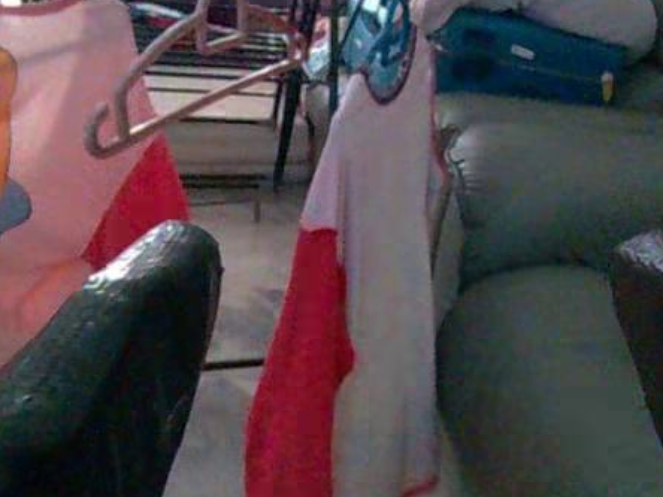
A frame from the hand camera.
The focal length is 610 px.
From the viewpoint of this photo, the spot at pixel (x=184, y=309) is 8.4 centimetres away.
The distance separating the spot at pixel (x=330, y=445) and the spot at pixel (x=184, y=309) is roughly 46.1 centimetres.
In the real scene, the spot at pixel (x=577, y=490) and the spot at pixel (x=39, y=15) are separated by 62.9 centimetres, point to point.
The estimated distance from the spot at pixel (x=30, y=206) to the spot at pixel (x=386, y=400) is 37.6 centimetres.
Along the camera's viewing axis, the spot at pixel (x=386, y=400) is 56.1 centimetres out.
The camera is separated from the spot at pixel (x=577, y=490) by 52.8 centimetres.
